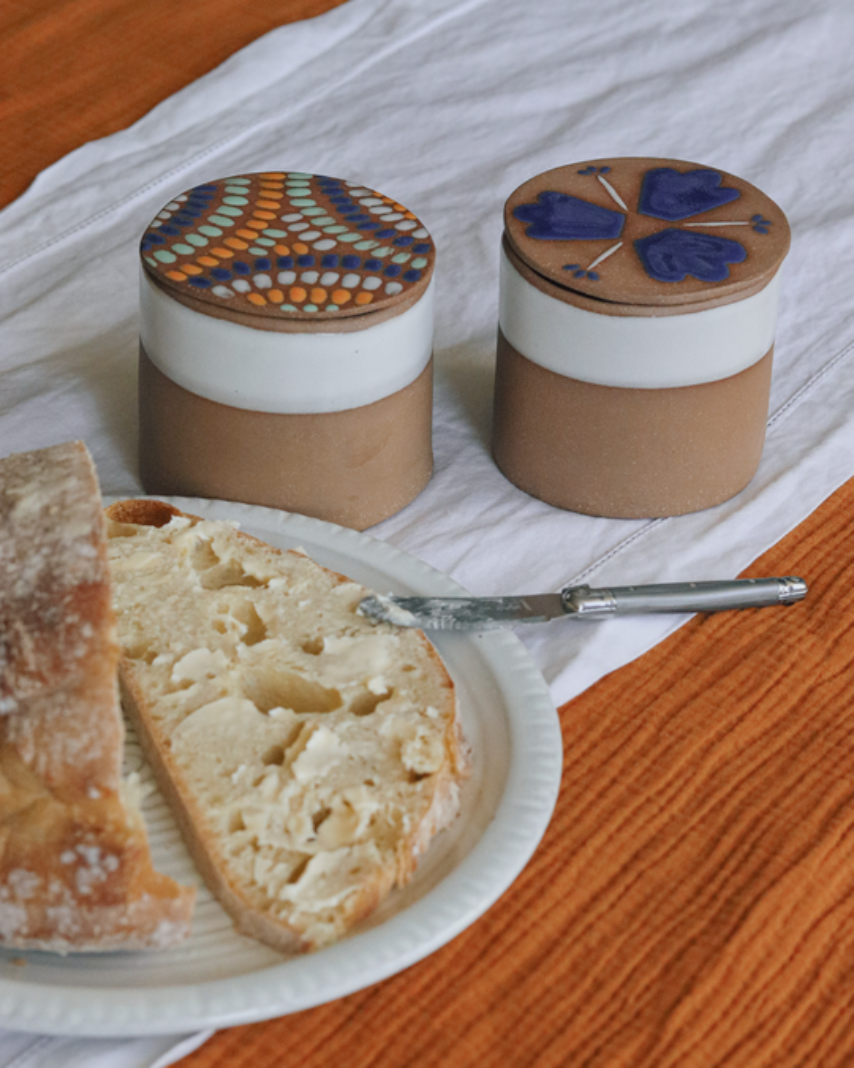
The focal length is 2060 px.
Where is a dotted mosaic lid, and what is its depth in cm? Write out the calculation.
Position in the image: (290, 247)
Opposite edges: (144, 238), (432, 253)
Span in the image = √((432 − 144)² + (253 − 238)²) = 288 px
Physical span ≈ 9.9 cm
Distance = focal length × physical span / span in the image = 2060 × 9.9 / 288 = 70.8 cm
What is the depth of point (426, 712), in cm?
63.4
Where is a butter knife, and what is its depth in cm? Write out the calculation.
Position in the image: (584, 602)
Opposite edges: (362, 614), (805, 589)
Span in the image = √((805 − 362)² + (614 − 589)²) = 444 px
Physical span ≈ 15.0 cm
Distance = focal length × physical span / span in the image = 2060 × 15.0 / 444 = 69.6 cm
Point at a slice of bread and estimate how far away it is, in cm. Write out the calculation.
Position in the image: (282, 722)
Opposite edges: (149, 500), (380, 899)
Span in the image = √((380 − 149)² + (899 − 500)²) = 461 px
Physical span ≈ 14.0 cm
Distance = focal length × physical span / span in the image = 2060 × 14.0 / 461 = 62.6 cm
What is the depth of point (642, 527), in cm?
75.7
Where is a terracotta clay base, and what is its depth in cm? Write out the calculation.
Position in the image: (288, 451)
Opposite edges: (139, 439), (430, 464)
Span in the image = √((430 − 139)² + (464 − 439)²) = 292 px
Physical span ≈ 10.3 cm
Distance = focal length × physical span / span in the image = 2060 × 10.3 / 292 = 72.7 cm
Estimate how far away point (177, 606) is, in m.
0.670
